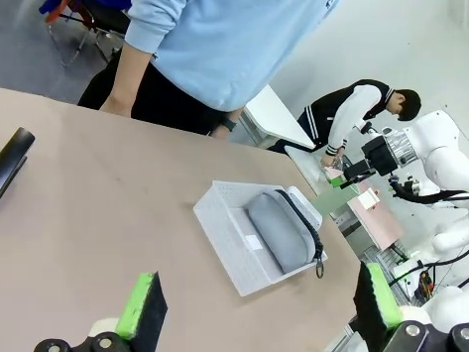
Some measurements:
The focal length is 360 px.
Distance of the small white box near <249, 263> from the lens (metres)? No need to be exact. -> 0.59 m
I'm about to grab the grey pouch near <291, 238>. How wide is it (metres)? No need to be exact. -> 0.10 m
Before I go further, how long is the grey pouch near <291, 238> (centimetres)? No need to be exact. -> 18 cm
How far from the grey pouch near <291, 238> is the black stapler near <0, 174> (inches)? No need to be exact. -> 23 in
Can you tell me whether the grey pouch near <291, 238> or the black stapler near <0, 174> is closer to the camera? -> The black stapler
